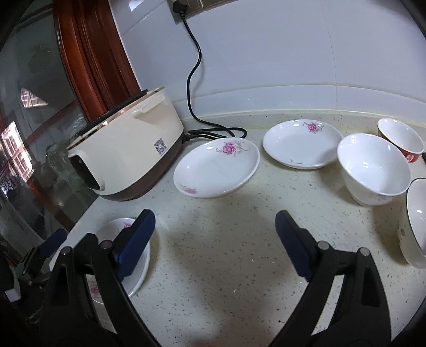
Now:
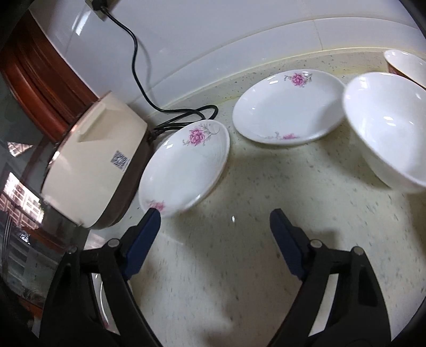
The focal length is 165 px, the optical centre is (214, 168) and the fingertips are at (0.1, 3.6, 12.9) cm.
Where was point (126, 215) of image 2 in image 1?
[147, 195]
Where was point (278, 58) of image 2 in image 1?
[302, 107]
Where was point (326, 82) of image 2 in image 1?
[331, 133]
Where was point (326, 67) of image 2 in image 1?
[335, 122]
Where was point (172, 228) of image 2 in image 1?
[200, 209]
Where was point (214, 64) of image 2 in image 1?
[254, 98]
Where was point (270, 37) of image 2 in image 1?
[302, 91]
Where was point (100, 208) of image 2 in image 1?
[130, 180]
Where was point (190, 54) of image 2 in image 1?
[239, 83]
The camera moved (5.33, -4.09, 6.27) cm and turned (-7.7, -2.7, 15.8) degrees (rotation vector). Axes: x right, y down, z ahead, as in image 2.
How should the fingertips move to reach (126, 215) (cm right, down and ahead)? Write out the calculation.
Match in image 1: (147, 195)
Lens distortion: too large to triangulate
Depth by eye ≈ 25.6 cm
Right of the camera ≈ -15.8 cm
Down from the camera ≈ 8.4 cm
Offset = (right, down, depth) − fingertips = (-15.8, 8.4, 25.6) − (0.1, 3.6, 12.9) = (-15.9, 4.8, 12.7) cm
If I closed now, would that point be between the fingertips? no
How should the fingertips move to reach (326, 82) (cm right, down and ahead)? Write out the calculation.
Match in image 1: (331, 133)
Lens distortion: too large to triangulate
Depth by eye ≈ 15.5 cm
Right of the camera ≈ 14.4 cm
Down from the camera ≈ -11.1 cm
Offset = (right, down, depth) − fingertips = (14.4, -11.1, 15.5) − (0.1, 3.6, 12.9) = (14.3, -14.7, 2.6) cm
If I closed now, would that point be between the fingertips? no
